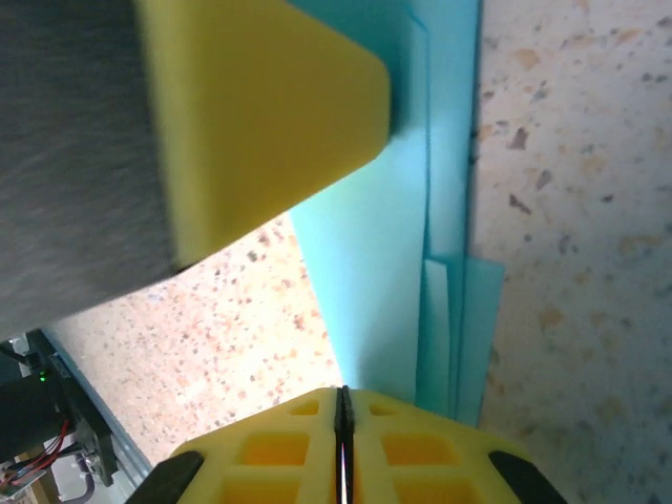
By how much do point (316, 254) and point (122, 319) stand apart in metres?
0.17

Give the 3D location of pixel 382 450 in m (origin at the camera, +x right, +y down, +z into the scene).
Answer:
(0.007, 0.030, 0.064)

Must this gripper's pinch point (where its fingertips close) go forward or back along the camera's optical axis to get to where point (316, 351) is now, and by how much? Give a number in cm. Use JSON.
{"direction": "forward", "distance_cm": 2.0}

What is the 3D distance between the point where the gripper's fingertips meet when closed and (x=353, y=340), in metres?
0.02

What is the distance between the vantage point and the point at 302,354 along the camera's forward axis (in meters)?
0.12

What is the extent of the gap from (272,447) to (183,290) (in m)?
0.10

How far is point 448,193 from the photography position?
7.4 centimetres

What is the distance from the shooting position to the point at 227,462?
0.06m

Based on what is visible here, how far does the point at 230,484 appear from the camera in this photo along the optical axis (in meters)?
0.06

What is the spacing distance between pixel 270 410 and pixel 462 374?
3.8cm

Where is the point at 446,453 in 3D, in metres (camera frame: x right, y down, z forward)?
(0.018, 0.032, 0.065)

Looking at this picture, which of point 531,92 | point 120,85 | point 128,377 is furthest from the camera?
point 128,377

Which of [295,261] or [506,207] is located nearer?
[506,207]

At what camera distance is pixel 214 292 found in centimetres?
14.4

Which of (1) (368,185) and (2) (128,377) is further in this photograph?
(2) (128,377)

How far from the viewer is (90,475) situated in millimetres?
422

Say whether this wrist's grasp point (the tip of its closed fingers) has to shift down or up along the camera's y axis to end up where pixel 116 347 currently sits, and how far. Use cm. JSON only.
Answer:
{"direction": "down", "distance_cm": 2.1}

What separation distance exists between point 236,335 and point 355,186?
0.08 meters

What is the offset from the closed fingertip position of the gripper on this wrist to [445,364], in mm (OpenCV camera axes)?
(20, -13, -10)

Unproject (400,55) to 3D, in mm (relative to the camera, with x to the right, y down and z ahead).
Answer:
(11, -35, 71)

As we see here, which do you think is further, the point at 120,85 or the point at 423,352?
the point at 423,352

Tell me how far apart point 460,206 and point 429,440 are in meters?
0.04

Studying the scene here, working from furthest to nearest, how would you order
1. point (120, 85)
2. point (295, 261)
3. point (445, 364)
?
point (295, 261), point (445, 364), point (120, 85)

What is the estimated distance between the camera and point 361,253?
91 mm

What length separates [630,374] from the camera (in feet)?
0.20

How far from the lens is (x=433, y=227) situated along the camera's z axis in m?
0.08

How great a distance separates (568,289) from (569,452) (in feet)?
0.10
